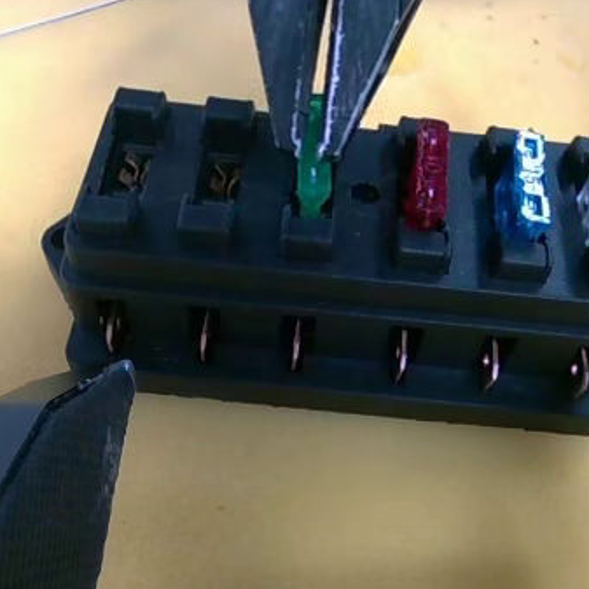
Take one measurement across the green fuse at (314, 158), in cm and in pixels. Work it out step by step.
Physical size ≈ 1.8 cm
Edge pixels: (314, 97), (314, 217)
Size in pixels = 217 - 97 = 120 px
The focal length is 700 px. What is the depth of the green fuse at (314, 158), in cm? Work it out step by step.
Distance = focal length × physical size / size in pixels = 700 × 1.8 / 120 = 10.5 cm
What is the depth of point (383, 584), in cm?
10.8
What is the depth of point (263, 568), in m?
0.108
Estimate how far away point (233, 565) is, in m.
0.109
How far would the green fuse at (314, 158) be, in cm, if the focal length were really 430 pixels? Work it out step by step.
Distance = focal length × physical size / size in pixels = 430 × 1.8 / 120 = 6.5 cm
